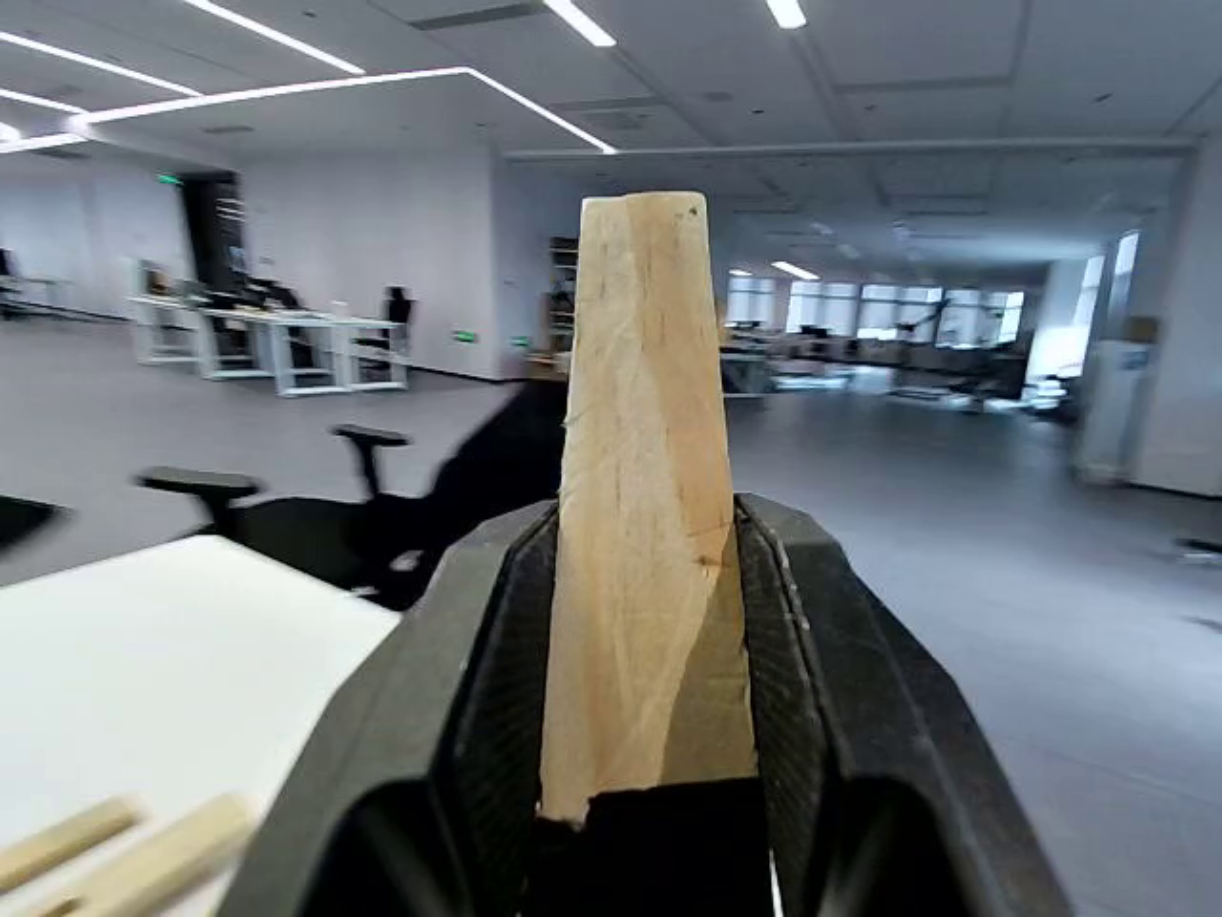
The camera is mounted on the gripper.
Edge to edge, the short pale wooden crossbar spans 2.9 cm.
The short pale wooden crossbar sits 10.6 cm from the camera.
